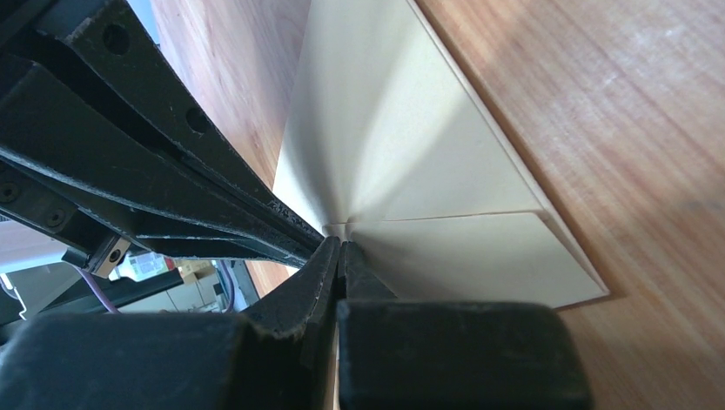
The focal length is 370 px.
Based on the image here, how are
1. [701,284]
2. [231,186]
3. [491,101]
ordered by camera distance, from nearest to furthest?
[701,284] → [491,101] → [231,186]

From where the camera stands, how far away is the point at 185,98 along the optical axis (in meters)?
0.120

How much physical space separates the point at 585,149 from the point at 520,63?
0.019m

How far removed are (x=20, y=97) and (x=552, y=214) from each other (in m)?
0.118

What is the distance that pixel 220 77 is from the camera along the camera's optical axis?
0.276m

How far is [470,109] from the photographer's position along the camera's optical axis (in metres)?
0.078

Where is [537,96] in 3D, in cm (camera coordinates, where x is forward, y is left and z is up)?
(6.5, -3.0, 1.9)

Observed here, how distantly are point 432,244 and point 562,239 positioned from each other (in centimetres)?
4.0

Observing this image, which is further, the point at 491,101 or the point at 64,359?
the point at 491,101

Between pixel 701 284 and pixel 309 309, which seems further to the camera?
pixel 309 309

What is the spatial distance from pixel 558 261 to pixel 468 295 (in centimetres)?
3.2

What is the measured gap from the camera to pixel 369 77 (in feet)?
0.350

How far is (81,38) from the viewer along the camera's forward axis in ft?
0.298

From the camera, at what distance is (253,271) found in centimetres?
43.4

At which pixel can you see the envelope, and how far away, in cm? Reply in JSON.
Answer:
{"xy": [409, 151], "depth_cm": 10.1}

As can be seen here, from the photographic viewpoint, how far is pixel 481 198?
8.3 centimetres

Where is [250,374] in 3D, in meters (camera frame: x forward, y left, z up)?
(0.041, 0.012, -0.019)

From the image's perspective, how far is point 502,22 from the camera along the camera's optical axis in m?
0.066
